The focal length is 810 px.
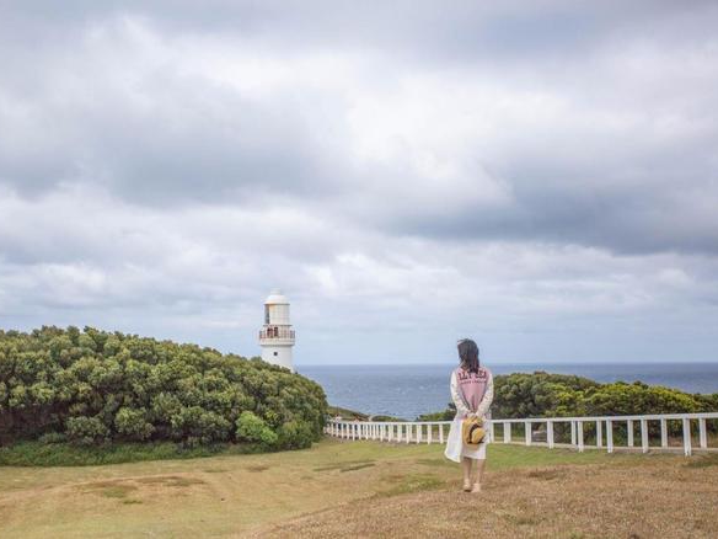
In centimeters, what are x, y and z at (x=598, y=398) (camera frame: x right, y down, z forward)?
(775, 417, 2643)

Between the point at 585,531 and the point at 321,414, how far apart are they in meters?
33.7

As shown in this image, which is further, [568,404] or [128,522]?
[568,404]

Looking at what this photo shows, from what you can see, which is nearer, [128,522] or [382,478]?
[128,522]

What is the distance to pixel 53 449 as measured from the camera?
31.0 m

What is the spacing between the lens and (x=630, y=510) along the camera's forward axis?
10545 mm

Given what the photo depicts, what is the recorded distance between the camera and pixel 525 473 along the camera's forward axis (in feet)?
49.4

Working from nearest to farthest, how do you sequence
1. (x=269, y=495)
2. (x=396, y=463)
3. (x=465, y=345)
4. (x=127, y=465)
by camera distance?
(x=465, y=345)
(x=269, y=495)
(x=396, y=463)
(x=127, y=465)

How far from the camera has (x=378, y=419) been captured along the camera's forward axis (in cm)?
5283

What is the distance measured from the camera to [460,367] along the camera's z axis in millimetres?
13214

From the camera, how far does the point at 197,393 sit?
34.4 m

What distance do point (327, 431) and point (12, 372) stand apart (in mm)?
18810

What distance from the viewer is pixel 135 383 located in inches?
1309

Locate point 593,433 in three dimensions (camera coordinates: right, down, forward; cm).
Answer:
(752, 528, 2617)

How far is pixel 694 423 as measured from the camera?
83.2 feet

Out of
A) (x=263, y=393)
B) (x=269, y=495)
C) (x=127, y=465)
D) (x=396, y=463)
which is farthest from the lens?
(x=263, y=393)

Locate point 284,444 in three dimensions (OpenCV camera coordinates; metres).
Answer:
(-3.23, 7.61, 34.99)

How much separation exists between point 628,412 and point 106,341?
22.5 meters

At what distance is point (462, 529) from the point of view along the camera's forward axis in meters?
10.0

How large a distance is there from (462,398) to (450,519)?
9.49 ft

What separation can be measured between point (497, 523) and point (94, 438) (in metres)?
25.1

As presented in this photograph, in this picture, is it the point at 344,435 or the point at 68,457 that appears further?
the point at 344,435

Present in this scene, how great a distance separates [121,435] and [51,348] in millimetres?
4811
